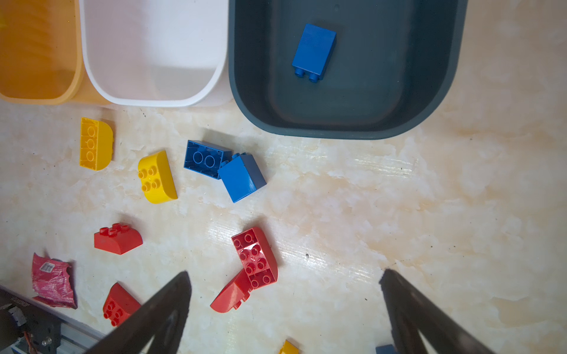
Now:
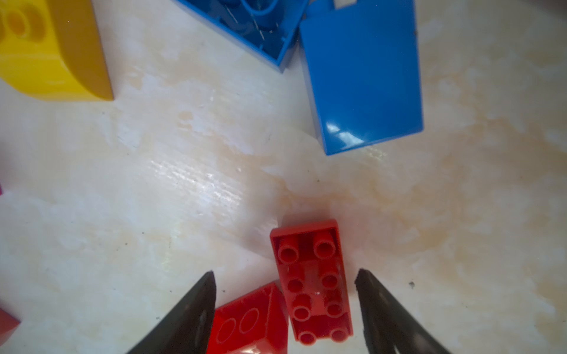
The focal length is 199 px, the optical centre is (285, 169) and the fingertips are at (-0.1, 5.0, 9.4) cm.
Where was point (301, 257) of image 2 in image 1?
[242, 244]
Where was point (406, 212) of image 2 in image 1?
[290, 218]
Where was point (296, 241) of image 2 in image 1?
[239, 237]
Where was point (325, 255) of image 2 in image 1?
[249, 241]
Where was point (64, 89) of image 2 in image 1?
[164, 199]
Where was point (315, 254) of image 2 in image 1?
[246, 241]
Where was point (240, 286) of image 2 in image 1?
[233, 271]
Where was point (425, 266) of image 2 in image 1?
[309, 243]
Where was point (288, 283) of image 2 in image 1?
[242, 258]
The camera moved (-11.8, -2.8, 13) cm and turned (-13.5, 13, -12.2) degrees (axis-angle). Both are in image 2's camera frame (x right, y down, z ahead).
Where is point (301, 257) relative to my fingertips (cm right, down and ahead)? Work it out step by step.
Match in image 1: (242, 244)
Lens distortion: small
With the camera's turn undone = (242, 244) rotated by (13.5, -13, 12.2) degrees = (185, 182)
Disparity in x = 185 - 301 = -116 px
Pixels from centre = 185 - 285 = -100 px
Depth = (focal length · move right - pixels from centre · move ahead) / disparity = (199 · (-11.8) - (-100) · 13) / (-116) = (-2348.2 - (-1300)) / (-116) = -1048.2 / (-116) = 9.0 cm
Right of the camera ≈ 0.7 cm
Down from the camera ≈ 3.8 cm
Offset = (right, down, depth) - fingertips = (0.7, 3.8, 9.0) - (-0.1, 5.0, 9.4) = (0.8, -1.2, -0.4) cm
Between the fingers? maybe
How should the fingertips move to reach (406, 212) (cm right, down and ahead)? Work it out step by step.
Match in image 1: (290, 218)
Lens distortion: small
With the camera's turn undone = (290, 218) rotated by (13.5, -13, 12.2) degrees = (239, 166)
Disparity in x = 239 - 406 = -167 px
Pixels from centre = 239 - 285 = -46 px
Depth = (focal length · move right - pixels from centre · move ahead) / disparity = (199 · (-11.8) - (-46) · 13) / (-167) = (-2348.2 - (-598)) / (-167) = -1750.2 / (-167) = 10.5 cm
Right of the camera = (x - centre x) · depth / focal length = (406 - 285) · 10.5 / 199 = 6.4 cm
Down from the camera = (y - centre y) · depth / focal length = (212 - 169) · 10.5 / 199 = 2.3 cm
Offset = (right, down, depth) - fingertips = (6.4, 2.3, 10.5) - (-0.1, 5.0, 9.4) = (6.5, -2.7, 1.1) cm
Between the fingers? no
